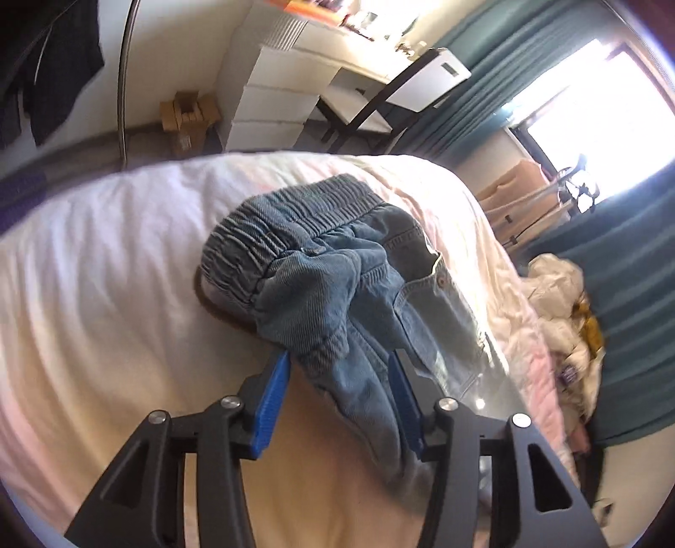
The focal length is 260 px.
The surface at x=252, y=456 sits 6.2 centimetres from the camera.
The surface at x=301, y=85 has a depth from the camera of 73.9 centimetres.
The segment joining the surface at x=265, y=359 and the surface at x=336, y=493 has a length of 13.4 centimetres.
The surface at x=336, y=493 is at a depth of 16.9 centimetres.
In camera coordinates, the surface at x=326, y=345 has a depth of 13.5 centimetres.
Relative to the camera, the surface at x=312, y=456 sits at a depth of 17.7 centimetres.
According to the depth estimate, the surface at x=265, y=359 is 19.2 centimetres from the camera.
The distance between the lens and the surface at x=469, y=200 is 52.7 centimetres.
